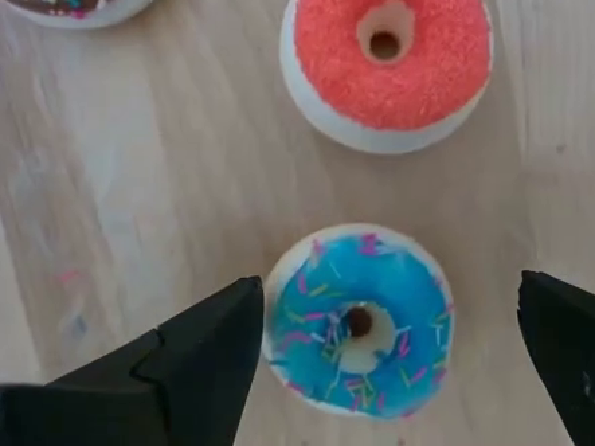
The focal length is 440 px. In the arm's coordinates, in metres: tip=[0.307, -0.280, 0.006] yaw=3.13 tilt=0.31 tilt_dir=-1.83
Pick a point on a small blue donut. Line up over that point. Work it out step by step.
Small blue donut: at (357, 324)
Where the gripper would land: (387, 285)
Error right in the picture ≈ -0.007 m
Error up in the picture ≈ -0.010 m
Picture right, in the arm's axes = (cos(yaw), sin(yaw)) = (cos(3.13), sin(3.13)) = (-1.000, 0.012)
Picture up, in the arm's axes = (-sin(yaw), cos(yaw)) = (-0.012, -1.000)
Move = error right · picture right + error up · picture up = -0.007 · (-1.000, 0.012) + (-0.010) · (-0.012, -1.000) = (0.007, 0.010) m
Goal = tip + move = (0.307, -0.280) + (0.007, 0.010) = (0.314, -0.270) m
Distance to move = √(0.007² + 0.010²) = 0.012 m
Lined up before moving (within 0.02 m)? 0.012 < 0.02, so yes
